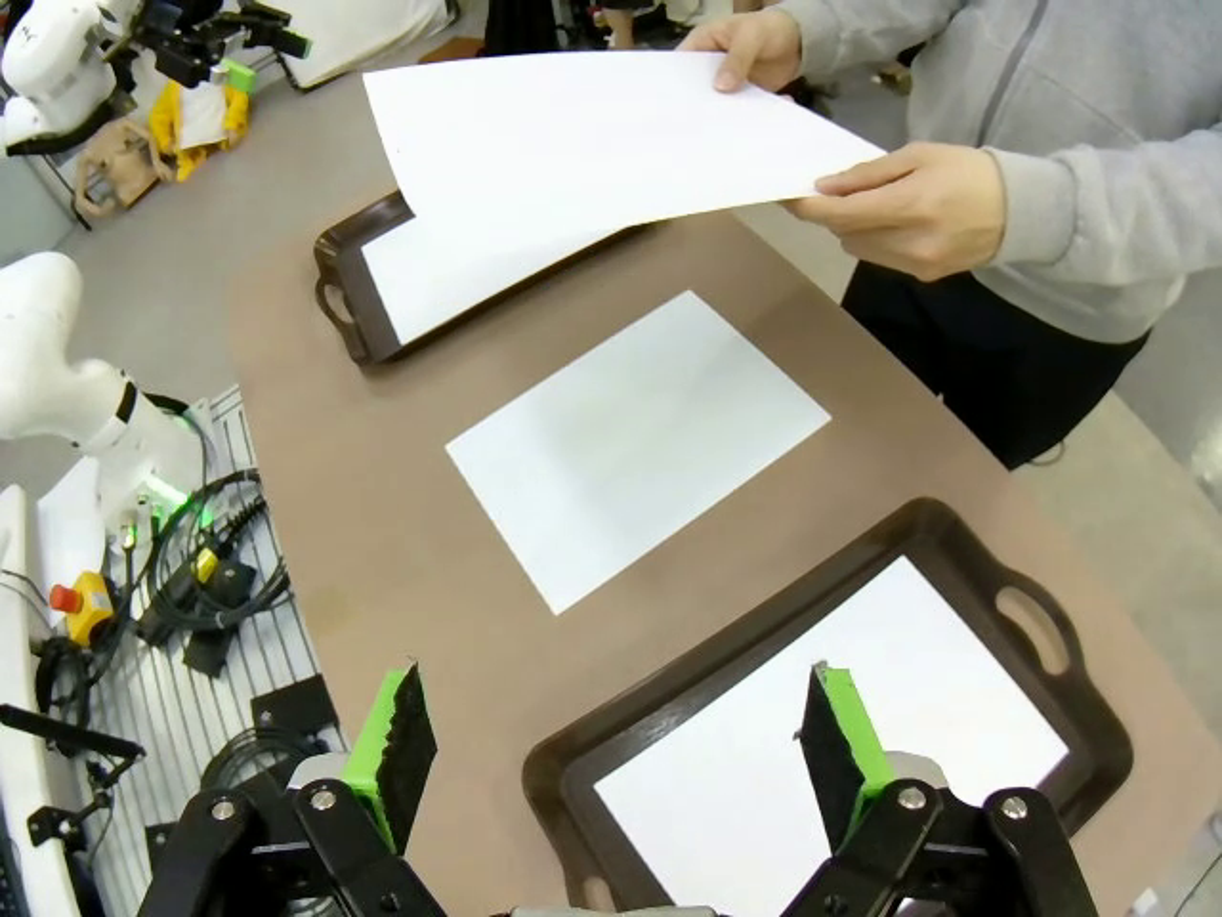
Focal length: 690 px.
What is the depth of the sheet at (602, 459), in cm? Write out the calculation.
True size ≈ 29.2 cm
Opposite edges: (500, 531), (757, 351)
Size in the image = √((757 - 500)² + (531 - 351)²) = 314 px
Depth = focal length · true size / size in the image = 690 · 29.2 / 314 = 64.2 cm
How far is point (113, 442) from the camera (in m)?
0.712
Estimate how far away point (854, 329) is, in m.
0.639
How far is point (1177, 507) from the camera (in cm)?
134.7
